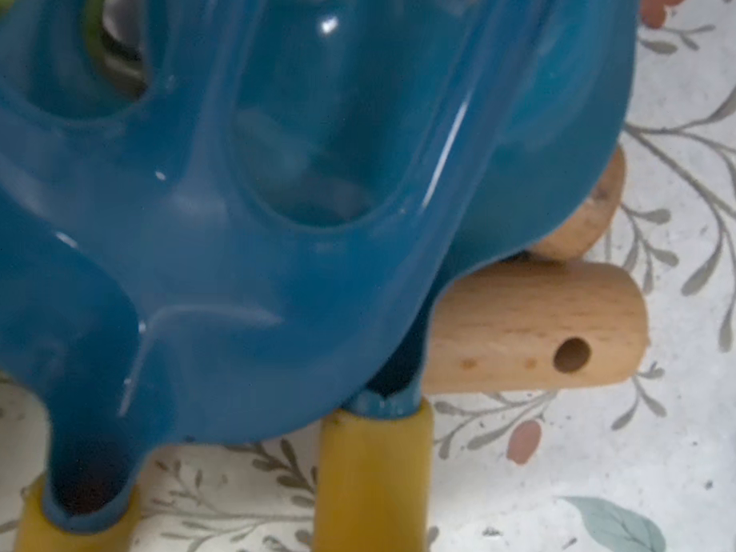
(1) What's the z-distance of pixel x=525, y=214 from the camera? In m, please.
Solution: 0.086m
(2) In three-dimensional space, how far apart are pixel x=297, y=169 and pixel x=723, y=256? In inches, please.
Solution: 3.5in
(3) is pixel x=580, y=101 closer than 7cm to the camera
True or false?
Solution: false
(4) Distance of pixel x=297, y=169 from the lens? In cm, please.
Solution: 7.8cm
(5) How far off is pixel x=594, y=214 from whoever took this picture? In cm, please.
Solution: 9.5cm
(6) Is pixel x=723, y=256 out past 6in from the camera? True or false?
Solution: false
